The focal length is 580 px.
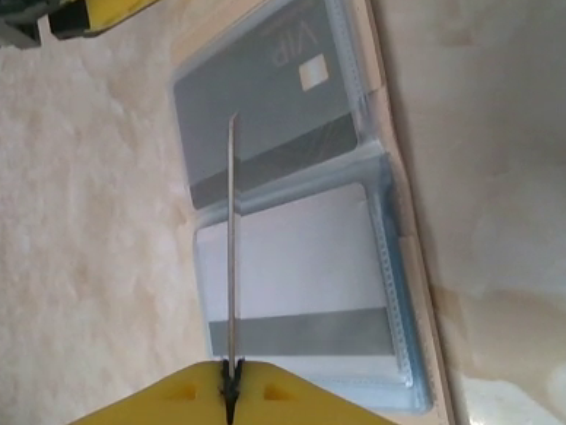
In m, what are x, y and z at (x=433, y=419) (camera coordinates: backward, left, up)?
(-0.162, -0.040, -0.056)

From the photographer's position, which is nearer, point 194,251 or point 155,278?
point 194,251

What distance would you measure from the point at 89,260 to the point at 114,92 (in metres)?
0.10

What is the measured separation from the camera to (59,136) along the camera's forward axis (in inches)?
14.23

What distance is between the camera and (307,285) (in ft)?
0.65

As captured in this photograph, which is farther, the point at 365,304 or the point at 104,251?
the point at 104,251

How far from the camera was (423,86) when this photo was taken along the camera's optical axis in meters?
0.16

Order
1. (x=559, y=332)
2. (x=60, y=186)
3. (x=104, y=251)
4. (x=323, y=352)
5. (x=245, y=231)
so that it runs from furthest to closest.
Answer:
(x=60, y=186) > (x=104, y=251) > (x=245, y=231) > (x=323, y=352) > (x=559, y=332)

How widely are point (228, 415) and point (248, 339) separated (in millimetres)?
148

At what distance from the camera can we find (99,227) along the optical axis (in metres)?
0.32

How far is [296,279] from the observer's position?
0.20 metres

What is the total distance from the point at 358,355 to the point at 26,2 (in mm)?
145

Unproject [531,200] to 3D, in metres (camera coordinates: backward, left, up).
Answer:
(-0.141, -0.058, 0.003)

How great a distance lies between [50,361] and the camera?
37.9cm

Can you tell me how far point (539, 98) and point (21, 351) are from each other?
409 millimetres

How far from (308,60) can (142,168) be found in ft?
0.39

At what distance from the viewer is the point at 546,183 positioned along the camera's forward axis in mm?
139

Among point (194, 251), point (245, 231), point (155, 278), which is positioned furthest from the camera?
point (155, 278)

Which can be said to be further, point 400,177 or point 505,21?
point 400,177

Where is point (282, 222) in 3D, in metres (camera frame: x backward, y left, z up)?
(-0.205, 0.001, -0.003)

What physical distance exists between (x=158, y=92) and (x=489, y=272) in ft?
0.58

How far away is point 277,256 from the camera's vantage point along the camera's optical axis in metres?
0.21

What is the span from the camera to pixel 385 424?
7.3 centimetres
